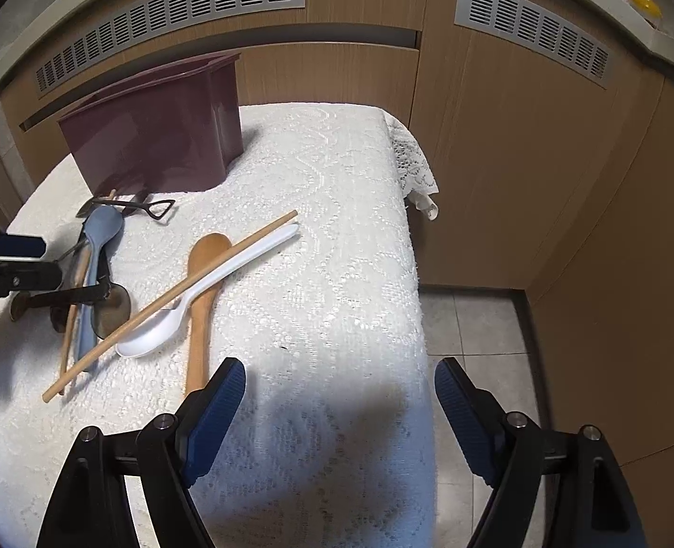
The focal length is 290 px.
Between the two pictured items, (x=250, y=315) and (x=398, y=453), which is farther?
(x=250, y=315)

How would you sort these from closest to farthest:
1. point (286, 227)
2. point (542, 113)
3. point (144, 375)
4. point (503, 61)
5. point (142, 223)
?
point (144, 375)
point (286, 227)
point (142, 223)
point (503, 61)
point (542, 113)

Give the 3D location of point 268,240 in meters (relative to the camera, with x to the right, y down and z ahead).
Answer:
(-0.041, -0.021, 0.172)

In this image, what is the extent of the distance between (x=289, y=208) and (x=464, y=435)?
0.598ft

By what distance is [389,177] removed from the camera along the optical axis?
0.239 metres

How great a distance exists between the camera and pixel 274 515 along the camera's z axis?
0.090 meters

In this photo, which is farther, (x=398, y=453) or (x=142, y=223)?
(x=142, y=223)

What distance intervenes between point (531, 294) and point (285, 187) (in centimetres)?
70.8

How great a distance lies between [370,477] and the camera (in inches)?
4.05

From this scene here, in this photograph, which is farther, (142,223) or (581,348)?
(581,348)

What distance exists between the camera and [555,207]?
45.7cm

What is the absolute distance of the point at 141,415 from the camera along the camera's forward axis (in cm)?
11.2

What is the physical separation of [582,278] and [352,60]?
0.589 meters

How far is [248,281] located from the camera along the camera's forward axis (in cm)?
16.7

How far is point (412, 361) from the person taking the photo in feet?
0.456

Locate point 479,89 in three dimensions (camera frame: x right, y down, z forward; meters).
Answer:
(0.205, -0.268, 0.321)

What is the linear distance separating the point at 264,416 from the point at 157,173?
21.8 centimetres

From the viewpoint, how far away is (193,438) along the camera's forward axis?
6.4 cm

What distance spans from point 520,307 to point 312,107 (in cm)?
78.1

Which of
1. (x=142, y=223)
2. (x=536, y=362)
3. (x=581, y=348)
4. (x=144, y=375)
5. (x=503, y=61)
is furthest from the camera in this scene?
(x=536, y=362)

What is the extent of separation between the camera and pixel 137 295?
15.8 cm

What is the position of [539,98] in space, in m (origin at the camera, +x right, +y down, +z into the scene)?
(0.309, -0.273, 0.304)

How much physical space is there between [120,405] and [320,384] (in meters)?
0.113
